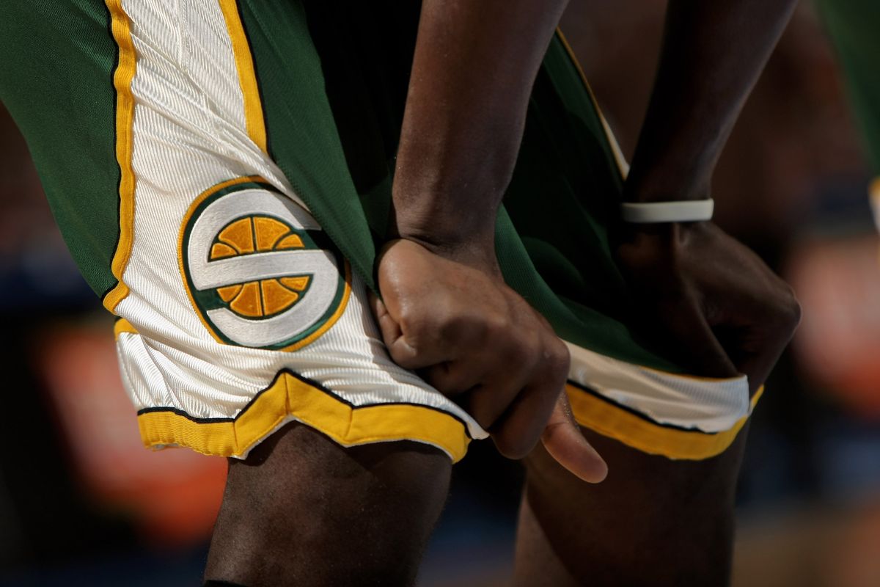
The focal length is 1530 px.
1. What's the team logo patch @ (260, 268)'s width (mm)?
About 111 mm.
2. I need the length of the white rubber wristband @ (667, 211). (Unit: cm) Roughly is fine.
About 7 cm.
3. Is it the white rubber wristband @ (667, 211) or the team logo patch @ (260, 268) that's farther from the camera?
The white rubber wristband.
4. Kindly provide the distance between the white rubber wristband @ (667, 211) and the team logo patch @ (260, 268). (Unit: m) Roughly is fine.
About 0.35 m.
